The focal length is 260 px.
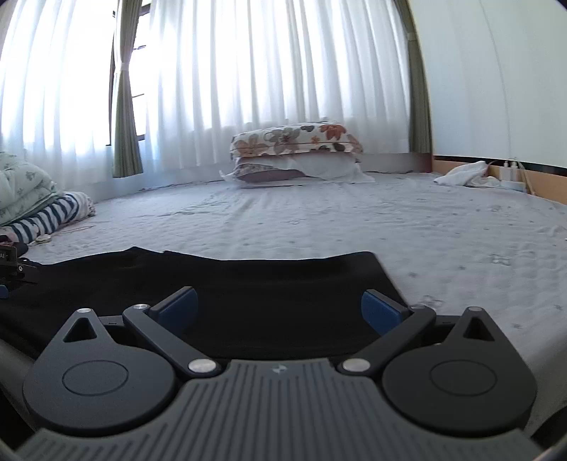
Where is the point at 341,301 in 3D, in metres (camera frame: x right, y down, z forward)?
(0.060, 0.077, 0.256)

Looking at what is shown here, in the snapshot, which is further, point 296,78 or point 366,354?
point 296,78

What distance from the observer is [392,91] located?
1.636 metres

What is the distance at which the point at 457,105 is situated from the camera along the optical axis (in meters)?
1.156

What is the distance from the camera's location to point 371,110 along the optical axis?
1681mm

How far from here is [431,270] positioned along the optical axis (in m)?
0.317

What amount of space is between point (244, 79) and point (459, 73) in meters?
1.400

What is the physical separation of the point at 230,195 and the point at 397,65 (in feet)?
5.158

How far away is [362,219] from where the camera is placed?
2.009 feet

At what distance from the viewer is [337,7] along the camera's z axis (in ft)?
4.853

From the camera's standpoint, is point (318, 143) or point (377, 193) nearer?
point (377, 193)

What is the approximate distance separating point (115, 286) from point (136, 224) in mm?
474

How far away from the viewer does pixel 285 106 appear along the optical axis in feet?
5.550

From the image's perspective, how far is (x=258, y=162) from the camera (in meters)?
1.344

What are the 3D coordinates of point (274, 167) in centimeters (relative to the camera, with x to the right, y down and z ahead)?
(-3.9, -29.5, 134.9)

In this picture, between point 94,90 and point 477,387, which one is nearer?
point 477,387

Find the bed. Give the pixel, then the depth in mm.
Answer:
[354, 227], 545 mm

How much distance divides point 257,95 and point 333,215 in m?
1.378
